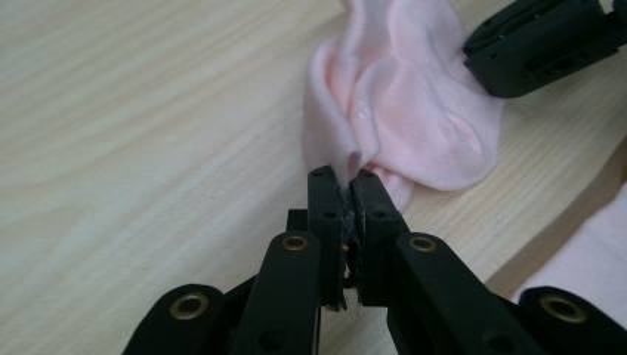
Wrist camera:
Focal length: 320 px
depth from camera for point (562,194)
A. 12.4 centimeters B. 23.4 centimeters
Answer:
A.
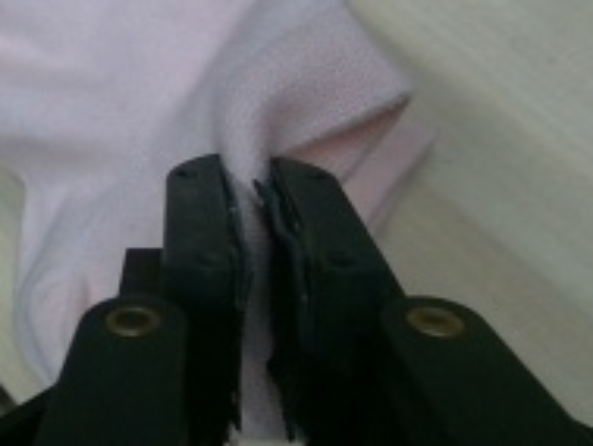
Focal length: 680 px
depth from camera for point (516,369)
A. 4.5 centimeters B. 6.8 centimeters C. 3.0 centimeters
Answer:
B.
